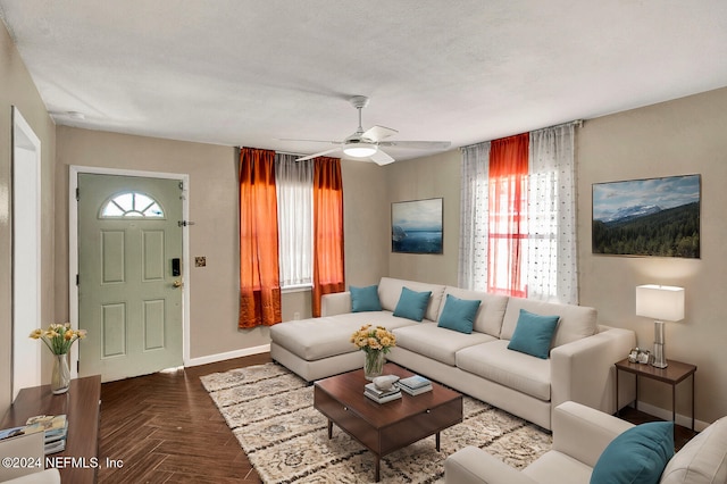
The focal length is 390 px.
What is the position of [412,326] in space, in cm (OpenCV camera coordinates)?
(56, 96, 436)

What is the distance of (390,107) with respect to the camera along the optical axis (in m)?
3.33

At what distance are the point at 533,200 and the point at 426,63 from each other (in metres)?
2.34

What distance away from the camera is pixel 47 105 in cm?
317

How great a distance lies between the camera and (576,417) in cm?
191

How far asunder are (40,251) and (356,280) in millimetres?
3818

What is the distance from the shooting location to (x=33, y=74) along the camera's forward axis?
2.58m

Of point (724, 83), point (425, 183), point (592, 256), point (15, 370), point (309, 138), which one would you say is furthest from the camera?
point (425, 183)

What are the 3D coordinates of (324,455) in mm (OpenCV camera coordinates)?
(-269, 1461, 2645)

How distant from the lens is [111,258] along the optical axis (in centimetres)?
405

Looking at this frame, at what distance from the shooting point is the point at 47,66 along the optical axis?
2475 mm

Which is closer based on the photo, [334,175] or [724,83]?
[724,83]

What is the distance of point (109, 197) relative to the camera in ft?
13.3

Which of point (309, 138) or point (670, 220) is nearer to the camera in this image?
point (670, 220)

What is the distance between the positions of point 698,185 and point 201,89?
3.87 m

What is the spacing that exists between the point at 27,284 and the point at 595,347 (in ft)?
13.7

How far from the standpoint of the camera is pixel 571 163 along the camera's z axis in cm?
380

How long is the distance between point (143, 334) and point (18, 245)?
1924 millimetres

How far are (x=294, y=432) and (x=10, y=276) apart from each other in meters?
2.06

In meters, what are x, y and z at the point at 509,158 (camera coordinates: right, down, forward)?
(1.66, -0.95, 4.39)

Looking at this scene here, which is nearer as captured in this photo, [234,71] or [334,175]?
[234,71]

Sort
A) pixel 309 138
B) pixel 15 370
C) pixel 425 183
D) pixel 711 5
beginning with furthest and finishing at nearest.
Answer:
pixel 425 183 → pixel 309 138 → pixel 15 370 → pixel 711 5

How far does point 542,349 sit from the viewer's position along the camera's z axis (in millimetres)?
3291
